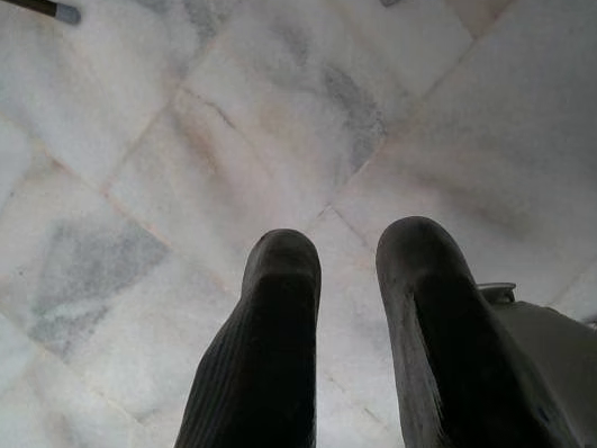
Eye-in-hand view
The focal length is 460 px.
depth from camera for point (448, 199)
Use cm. 62.2 cm
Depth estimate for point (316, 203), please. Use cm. 64.9 cm
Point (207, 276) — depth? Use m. 0.677 m
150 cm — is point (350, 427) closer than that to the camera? yep
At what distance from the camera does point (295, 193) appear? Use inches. 25.7 in
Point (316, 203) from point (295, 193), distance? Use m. 0.034 m
